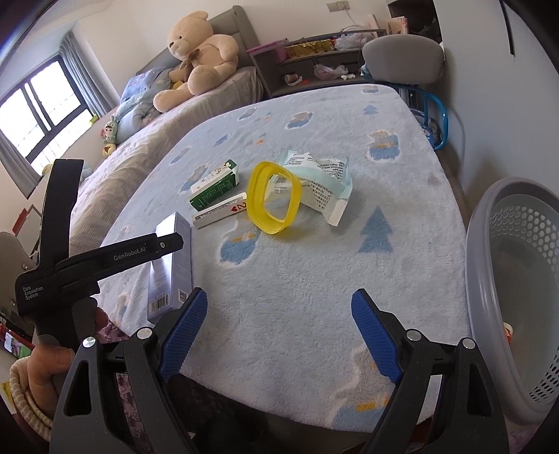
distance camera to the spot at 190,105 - 854 mm
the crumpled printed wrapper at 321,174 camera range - 201 mm
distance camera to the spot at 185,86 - 1139 mm
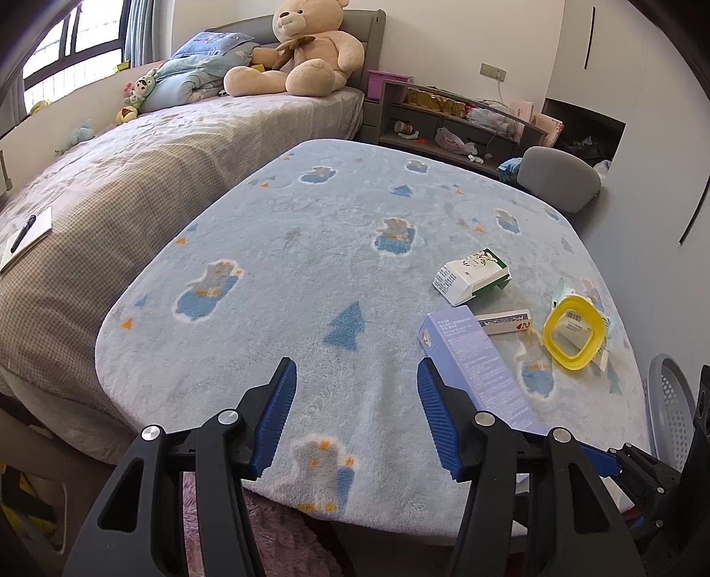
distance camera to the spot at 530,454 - 61 mm
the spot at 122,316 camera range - 205 mm
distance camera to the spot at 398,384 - 205 mm
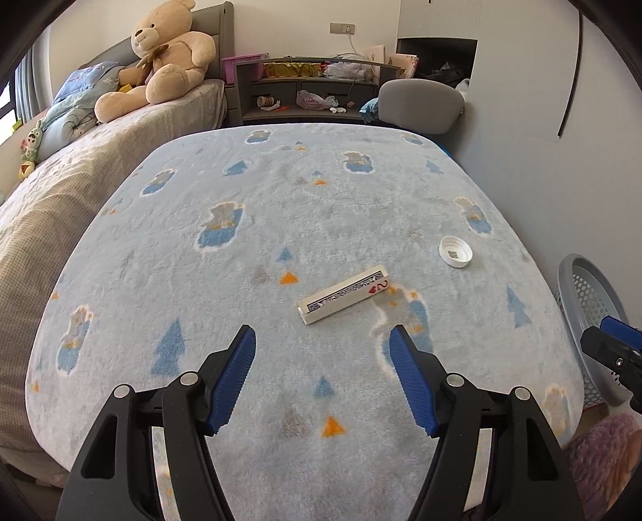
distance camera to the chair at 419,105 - 691 mm
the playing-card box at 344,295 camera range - 196 mm
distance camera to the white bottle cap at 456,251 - 253 mm
